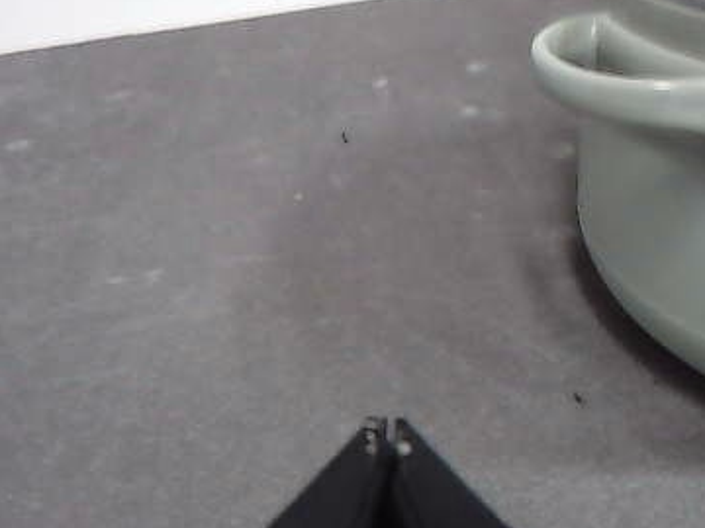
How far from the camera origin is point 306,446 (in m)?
0.309

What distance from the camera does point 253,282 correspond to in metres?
0.403

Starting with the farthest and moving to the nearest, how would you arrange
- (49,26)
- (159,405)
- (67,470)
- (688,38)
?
(49,26) > (159,405) > (67,470) > (688,38)

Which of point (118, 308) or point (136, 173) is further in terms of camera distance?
point (136, 173)

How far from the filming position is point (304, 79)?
61.4 centimetres

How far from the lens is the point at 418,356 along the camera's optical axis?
13.45 inches

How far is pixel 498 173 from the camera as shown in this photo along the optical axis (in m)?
0.456

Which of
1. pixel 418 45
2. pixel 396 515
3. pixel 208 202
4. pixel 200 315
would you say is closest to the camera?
pixel 396 515

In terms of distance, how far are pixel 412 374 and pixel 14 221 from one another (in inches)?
10.54

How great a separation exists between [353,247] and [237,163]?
0.129m

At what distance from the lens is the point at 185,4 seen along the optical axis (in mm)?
765

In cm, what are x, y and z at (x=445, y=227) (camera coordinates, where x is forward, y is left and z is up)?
(42.0, -4.4, 1.7)

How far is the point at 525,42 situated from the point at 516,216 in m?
0.232

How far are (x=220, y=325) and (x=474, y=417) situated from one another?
0.410 ft

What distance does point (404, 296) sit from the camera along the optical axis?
0.376 metres

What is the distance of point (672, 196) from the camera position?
0.261m

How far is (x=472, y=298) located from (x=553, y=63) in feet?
0.470

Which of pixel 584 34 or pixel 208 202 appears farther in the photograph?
pixel 208 202

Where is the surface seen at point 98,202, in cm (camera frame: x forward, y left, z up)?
(49.8, 14.0, 3.4)

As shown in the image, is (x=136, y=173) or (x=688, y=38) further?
(x=136, y=173)

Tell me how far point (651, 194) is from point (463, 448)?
0.338 ft

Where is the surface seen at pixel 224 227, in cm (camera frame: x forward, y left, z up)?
(45.3, 6.5, 1.8)

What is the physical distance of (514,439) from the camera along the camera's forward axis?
0.297 metres
